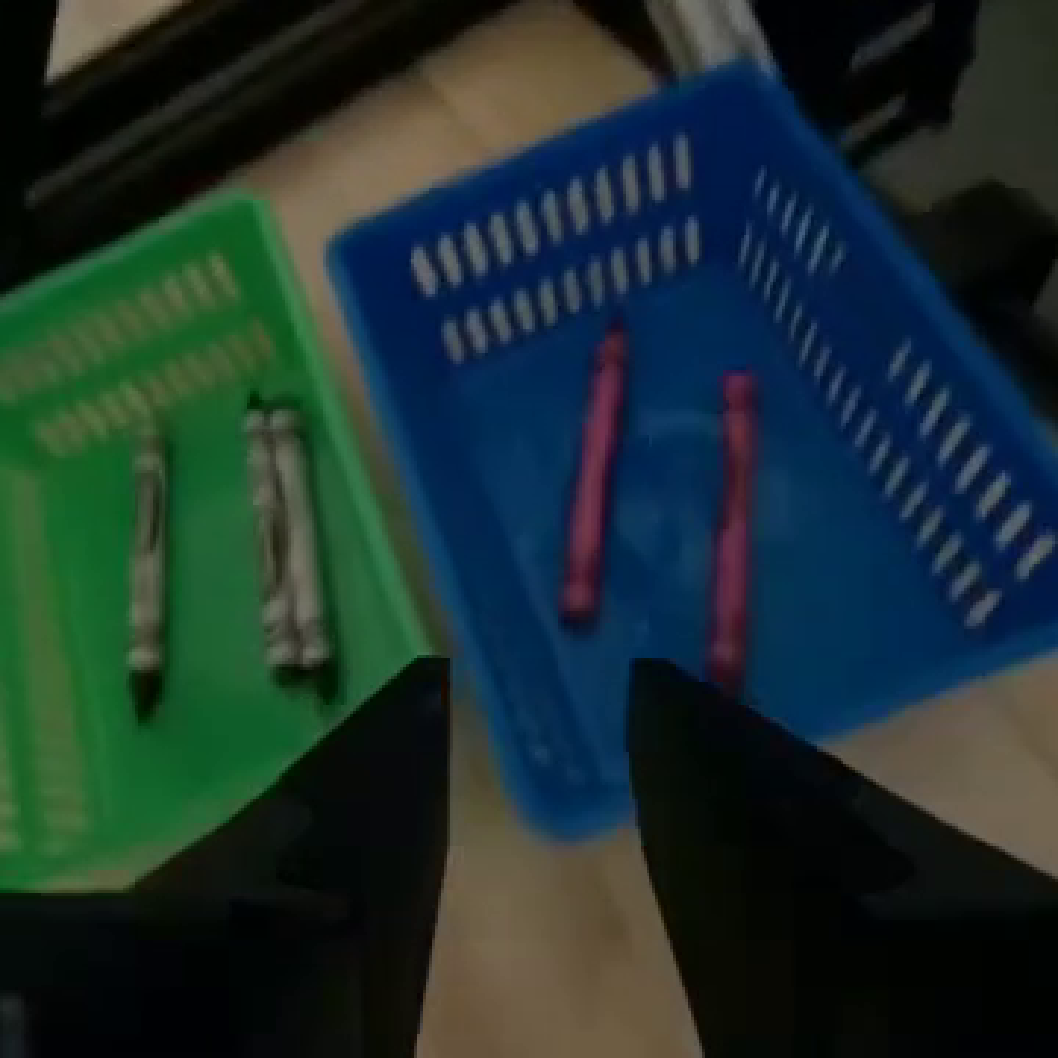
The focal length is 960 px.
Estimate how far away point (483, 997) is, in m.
0.202
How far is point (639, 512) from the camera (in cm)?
23.6
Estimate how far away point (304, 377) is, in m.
0.275
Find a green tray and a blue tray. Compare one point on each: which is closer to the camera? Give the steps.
Green tray: pixel (113, 559), depth ~ 26.9 cm
Blue tray: pixel (906, 383), depth ~ 19.5 cm
Compare the depths: 19.5 < 26.9
Closer: blue tray
